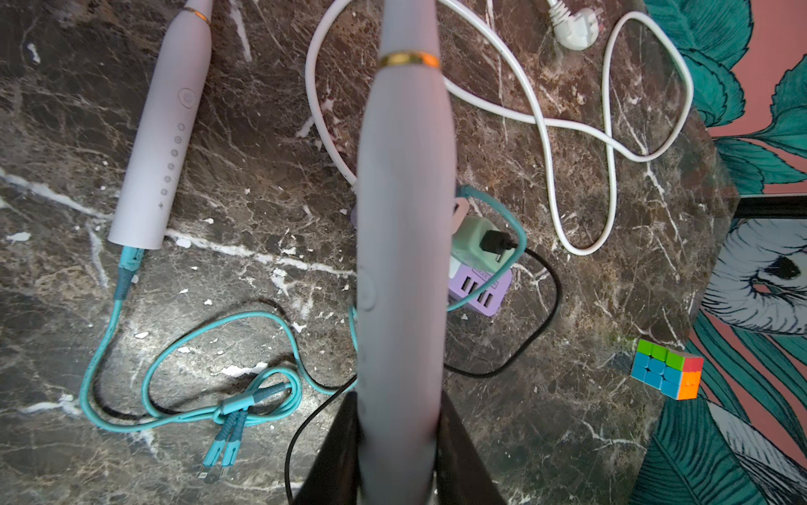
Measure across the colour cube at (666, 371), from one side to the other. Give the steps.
Real span ~ 5.7 cm
Edges: (661, 391), (673, 350)
Apparent span = sqrt((673 - 661)**2 + (391 - 350)**2) = 43 px
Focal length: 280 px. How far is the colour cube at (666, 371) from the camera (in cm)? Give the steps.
Depth = focal length * real span / apparent span = 280 * 5.7 / 43 = 37.1 cm
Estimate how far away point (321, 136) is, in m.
0.210
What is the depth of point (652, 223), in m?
0.418
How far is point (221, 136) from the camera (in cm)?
19.3
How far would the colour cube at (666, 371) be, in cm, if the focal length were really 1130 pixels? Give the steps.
Depth = focal length * real span / apparent span = 1130 * 5.7 / 43 = 149.8 cm
